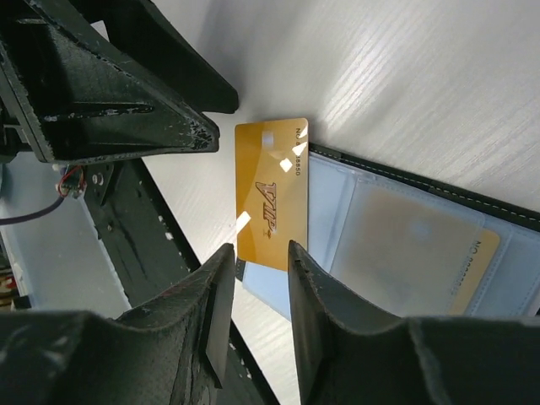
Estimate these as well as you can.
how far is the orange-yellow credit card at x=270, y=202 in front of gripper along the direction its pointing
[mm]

44 millimetres more.

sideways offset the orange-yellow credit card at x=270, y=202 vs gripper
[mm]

It comes to 4 millimetres to the right.

